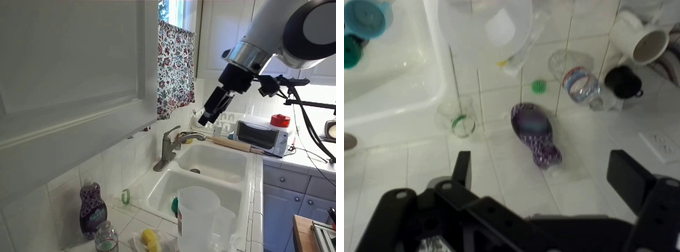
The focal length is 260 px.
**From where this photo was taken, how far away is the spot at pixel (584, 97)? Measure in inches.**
25.2

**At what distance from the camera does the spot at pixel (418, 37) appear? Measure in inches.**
26.4

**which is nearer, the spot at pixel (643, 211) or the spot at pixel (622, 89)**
spot at pixel (643, 211)

